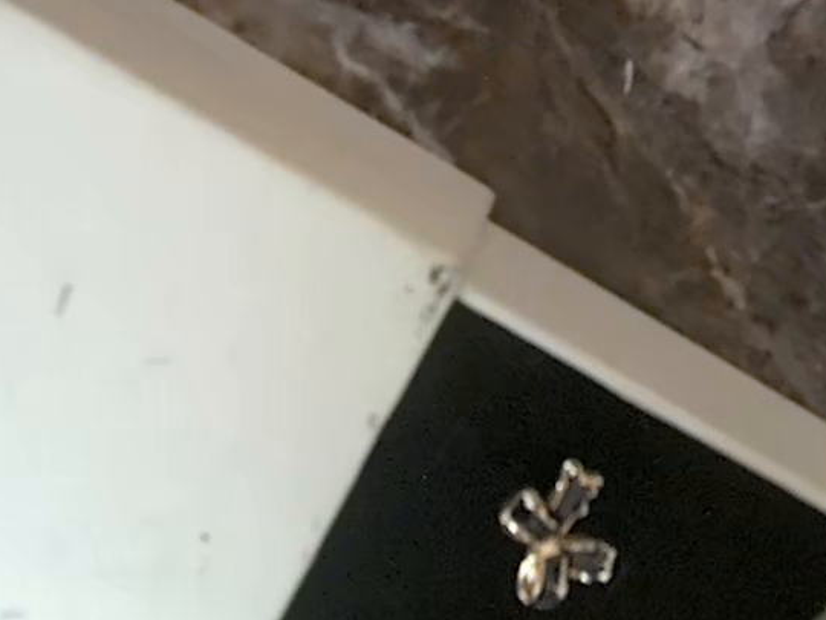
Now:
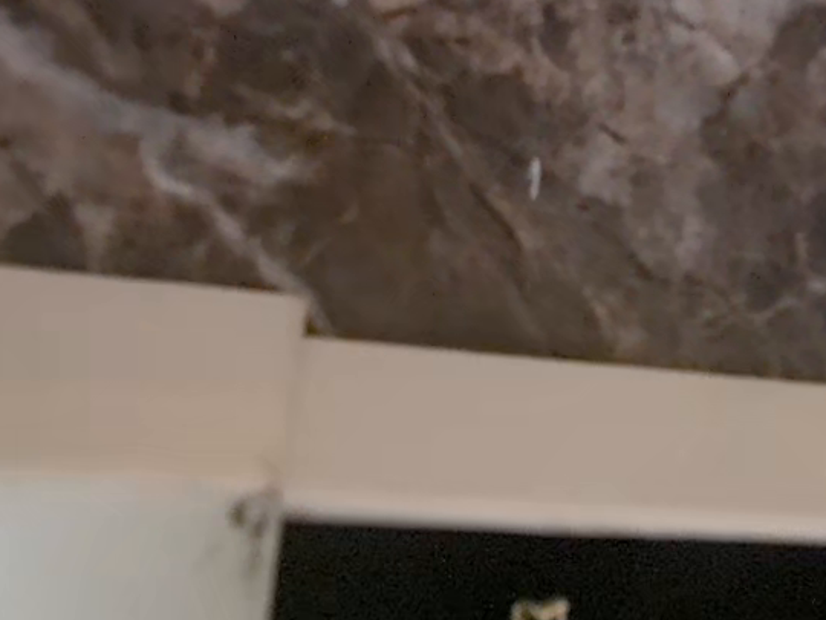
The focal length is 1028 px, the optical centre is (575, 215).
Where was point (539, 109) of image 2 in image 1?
[633, 19]
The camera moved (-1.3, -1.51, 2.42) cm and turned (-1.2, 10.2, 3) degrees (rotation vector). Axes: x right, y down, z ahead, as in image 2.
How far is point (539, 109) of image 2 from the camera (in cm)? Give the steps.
Same point in image 1: (633, 19)
Lens distortion: small, but non-square pixels can throw off triangulation
Depth by eye ~ 10.0 cm
